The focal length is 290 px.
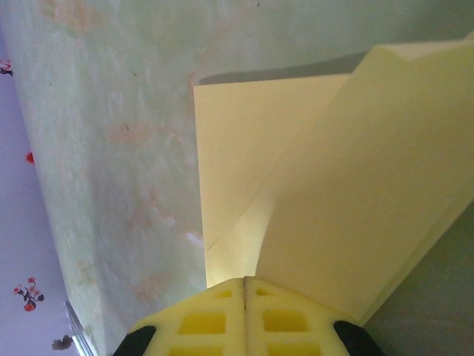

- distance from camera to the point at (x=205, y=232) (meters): 0.112
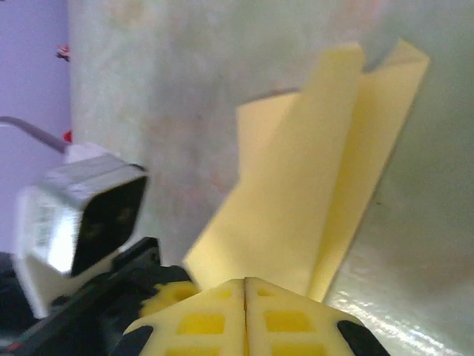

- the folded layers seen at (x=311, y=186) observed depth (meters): 0.113
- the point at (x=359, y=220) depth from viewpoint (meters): 0.102
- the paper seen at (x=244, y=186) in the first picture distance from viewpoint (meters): 0.088
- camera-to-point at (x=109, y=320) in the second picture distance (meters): 0.128
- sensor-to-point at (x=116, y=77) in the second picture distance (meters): 0.317
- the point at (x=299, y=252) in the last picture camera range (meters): 0.118
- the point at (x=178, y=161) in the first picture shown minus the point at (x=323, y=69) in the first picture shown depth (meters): 0.055
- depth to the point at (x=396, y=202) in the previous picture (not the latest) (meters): 0.056
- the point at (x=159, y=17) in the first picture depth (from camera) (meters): 0.106
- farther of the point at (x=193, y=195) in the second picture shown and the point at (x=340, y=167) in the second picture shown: point at (x=193, y=195) in the second picture shown
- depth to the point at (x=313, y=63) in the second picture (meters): 0.114
